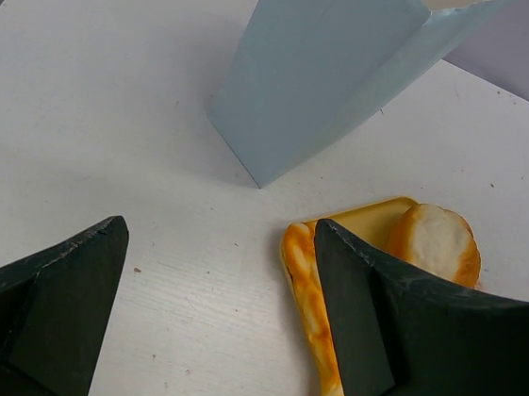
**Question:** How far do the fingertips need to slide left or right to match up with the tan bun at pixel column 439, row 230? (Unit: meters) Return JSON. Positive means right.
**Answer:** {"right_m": 0.224}

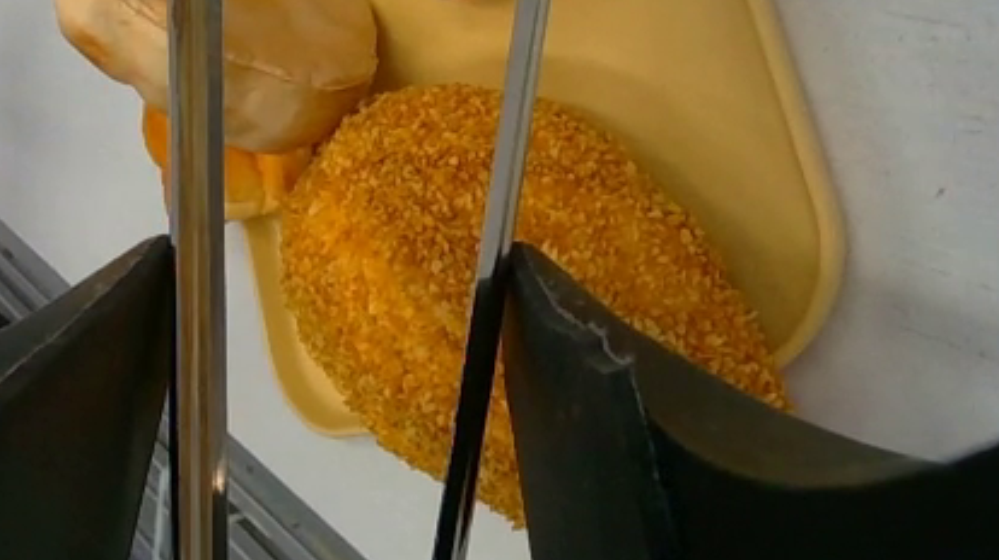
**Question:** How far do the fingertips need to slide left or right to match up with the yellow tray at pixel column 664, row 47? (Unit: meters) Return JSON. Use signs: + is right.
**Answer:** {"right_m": 0.076}

